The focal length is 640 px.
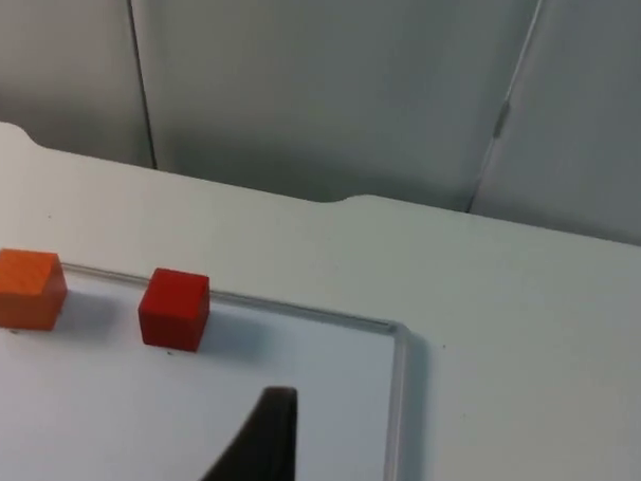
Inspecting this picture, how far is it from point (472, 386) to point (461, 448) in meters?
0.06

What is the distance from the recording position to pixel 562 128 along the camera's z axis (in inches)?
26.51

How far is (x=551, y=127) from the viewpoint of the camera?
675 millimetres

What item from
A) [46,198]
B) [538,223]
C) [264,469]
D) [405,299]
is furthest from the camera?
[538,223]

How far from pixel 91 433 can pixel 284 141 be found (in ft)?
1.28

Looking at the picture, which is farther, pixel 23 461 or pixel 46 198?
pixel 46 198

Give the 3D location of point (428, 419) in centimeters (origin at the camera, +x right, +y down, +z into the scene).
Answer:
(9.4, 15.5, 55.5)

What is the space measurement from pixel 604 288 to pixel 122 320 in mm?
487

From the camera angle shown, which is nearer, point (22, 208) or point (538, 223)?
point (22, 208)

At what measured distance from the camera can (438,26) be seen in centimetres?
62.0

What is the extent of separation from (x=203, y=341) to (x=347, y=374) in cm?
13.4

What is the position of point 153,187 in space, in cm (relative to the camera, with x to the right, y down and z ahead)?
(-18.7, -5.9, 72.8)

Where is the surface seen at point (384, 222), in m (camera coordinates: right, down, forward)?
(0.071, -0.020, 0.719)

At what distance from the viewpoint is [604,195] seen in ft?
2.37

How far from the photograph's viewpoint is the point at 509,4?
0.59 meters

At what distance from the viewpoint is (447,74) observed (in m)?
0.66

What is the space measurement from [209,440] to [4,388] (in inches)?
7.00

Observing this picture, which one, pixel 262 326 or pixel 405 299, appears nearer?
pixel 262 326

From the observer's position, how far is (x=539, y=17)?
1.952 feet

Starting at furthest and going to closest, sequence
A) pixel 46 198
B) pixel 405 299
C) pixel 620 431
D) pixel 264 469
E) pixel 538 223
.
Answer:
pixel 538 223 → pixel 46 198 → pixel 405 299 → pixel 620 431 → pixel 264 469

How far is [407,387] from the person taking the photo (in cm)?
57.5

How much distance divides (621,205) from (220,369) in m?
0.48

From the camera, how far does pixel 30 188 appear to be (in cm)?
71.0
